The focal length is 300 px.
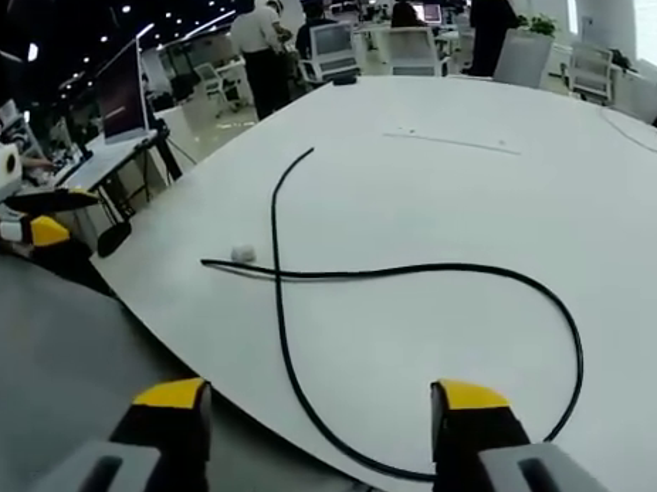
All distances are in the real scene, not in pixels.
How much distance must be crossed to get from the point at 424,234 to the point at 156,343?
0.38 meters

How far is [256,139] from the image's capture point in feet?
2.52

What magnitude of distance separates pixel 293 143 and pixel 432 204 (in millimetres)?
399

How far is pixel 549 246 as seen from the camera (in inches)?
11.89

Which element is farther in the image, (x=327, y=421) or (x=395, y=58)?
(x=395, y=58)

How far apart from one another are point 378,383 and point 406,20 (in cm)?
256.3

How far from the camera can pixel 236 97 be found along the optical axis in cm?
414.2

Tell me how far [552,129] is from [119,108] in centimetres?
109.1

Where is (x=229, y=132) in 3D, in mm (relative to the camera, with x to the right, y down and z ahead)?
(-1262, -1456, 3480)

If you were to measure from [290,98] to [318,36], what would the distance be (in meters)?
0.68

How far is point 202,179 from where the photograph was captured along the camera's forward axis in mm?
653

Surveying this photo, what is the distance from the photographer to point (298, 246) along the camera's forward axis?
40.2cm

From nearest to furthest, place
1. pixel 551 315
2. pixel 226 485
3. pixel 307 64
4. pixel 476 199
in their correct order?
pixel 226 485 < pixel 551 315 < pixel 476 199 < pixel 307 64

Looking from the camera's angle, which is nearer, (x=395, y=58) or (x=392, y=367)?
(x=392, y=367)

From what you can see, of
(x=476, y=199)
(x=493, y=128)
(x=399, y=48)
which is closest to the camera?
(x=476, y=199)

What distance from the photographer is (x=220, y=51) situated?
175.46 inches

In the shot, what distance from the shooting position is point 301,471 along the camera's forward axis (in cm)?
19.2

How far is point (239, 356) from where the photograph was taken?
290 millimetres

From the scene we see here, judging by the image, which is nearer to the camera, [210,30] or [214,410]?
[214,410]

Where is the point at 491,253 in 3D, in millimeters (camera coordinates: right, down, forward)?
(194, 8, 319)

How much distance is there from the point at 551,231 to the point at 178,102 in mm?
5975

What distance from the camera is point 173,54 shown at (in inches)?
165.90

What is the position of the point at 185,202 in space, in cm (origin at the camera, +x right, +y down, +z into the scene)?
(-30.8, -9.6, 58.8)
